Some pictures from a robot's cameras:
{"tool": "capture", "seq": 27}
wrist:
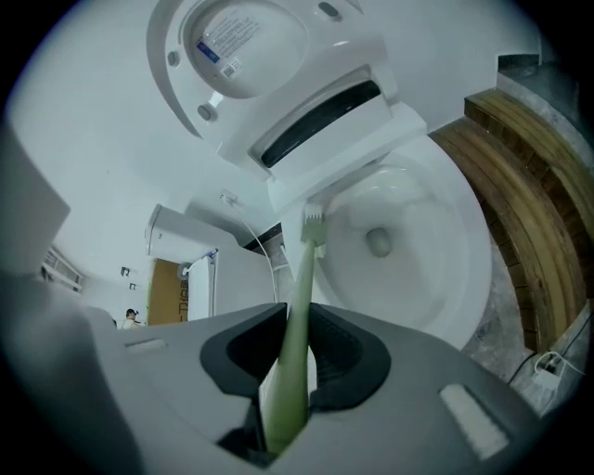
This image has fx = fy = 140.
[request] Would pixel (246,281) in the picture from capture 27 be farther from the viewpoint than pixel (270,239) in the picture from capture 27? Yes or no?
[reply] No
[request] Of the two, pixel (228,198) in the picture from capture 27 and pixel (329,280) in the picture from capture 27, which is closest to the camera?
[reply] Pixel (329,280) in the picture from capture 27
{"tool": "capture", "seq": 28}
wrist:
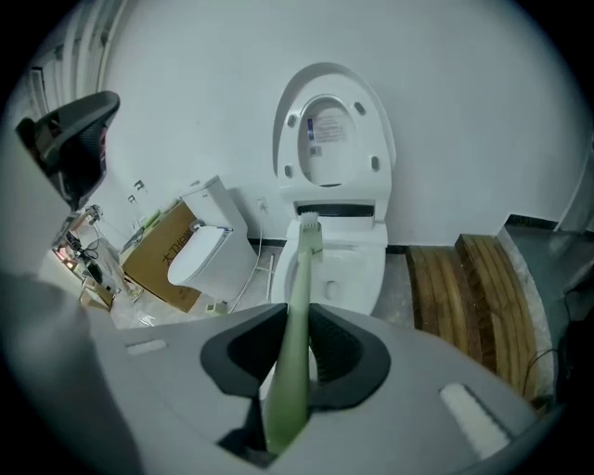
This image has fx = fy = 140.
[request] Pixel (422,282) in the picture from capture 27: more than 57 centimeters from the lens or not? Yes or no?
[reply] No
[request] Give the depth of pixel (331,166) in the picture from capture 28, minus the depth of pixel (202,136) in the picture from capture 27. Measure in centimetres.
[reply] 26.4 centimeters
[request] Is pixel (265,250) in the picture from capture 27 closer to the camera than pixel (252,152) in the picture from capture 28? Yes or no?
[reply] No
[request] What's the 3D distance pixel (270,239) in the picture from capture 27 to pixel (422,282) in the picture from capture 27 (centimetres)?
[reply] About 88.3 centimeters
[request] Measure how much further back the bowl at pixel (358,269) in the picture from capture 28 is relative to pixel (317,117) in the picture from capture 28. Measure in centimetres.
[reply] About 15.4 centimeters
